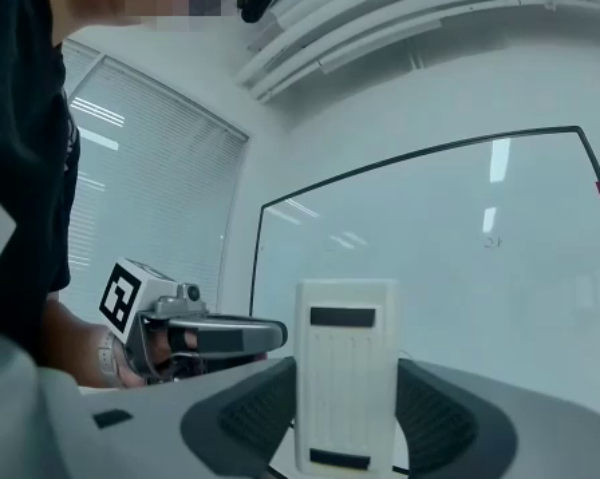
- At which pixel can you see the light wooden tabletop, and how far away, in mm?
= Not in frame.
- So how far away from us is the spot at (422, 218) in this picture? (Unit: mm) Roughly is fine. Leave out the unit.
= 460
- Give the pixel coordinates of the large white black-framed whiteboard.
= (449, 281)
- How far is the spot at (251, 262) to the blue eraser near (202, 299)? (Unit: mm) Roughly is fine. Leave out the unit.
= Not in view.
